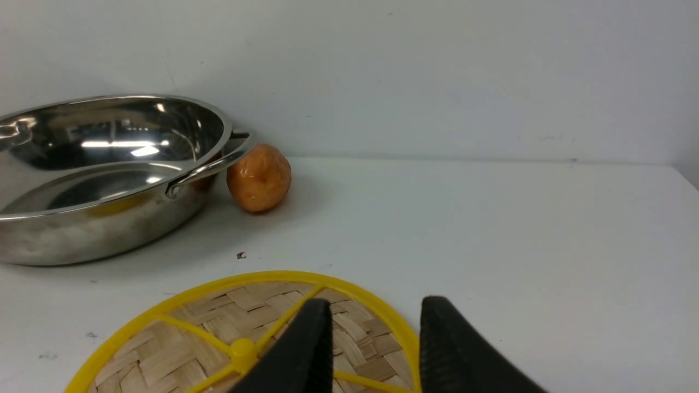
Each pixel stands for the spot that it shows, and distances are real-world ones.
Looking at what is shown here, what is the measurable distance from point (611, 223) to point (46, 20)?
63.0cm

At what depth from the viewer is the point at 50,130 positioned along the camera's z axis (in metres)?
0.545

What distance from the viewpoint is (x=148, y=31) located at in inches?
21.50

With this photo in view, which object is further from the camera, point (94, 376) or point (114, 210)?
point (114, 210)

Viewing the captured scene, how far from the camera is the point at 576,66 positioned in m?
0.510

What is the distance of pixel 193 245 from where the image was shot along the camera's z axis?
1.444 ft

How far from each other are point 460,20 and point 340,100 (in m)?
0.154

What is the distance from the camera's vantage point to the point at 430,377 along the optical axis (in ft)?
0.344

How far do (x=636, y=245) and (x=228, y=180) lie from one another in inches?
14.52

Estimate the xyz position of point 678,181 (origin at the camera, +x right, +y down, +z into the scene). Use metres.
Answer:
(0.339, -0.026, 0.529)

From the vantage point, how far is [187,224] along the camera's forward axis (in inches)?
18.59

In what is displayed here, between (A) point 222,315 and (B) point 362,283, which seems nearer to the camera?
(A) point 222,315

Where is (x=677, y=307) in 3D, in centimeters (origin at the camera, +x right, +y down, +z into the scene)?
(22.9, 7.4, 35.8)

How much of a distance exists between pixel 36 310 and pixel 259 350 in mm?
196

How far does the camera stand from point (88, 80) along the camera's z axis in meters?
0.587

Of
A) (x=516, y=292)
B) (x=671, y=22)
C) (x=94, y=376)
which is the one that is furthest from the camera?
(x=671, y=22)

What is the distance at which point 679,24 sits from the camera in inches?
18.74

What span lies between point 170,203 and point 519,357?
11.58 inches

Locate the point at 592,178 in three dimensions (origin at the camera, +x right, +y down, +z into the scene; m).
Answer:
(0.252, -0.030, 0.540)

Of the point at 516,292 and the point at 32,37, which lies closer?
the point at 516,292

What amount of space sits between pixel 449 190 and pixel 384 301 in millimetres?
190

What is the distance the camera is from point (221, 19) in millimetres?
528

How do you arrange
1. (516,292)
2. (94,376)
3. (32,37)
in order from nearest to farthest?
1. (94,376)
2. (516,292)
3. (32,37)
